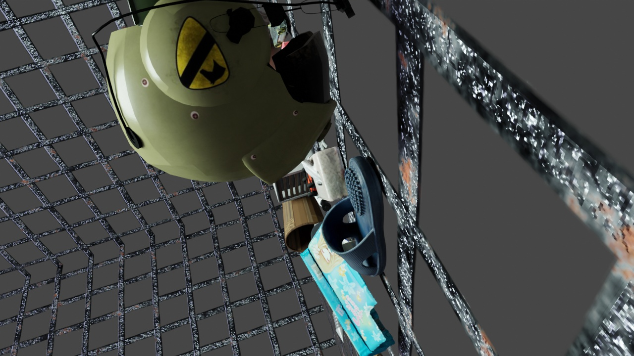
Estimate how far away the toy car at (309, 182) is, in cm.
107.8
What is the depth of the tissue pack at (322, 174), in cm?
87.0
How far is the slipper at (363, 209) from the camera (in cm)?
68.1
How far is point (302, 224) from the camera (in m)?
1.293
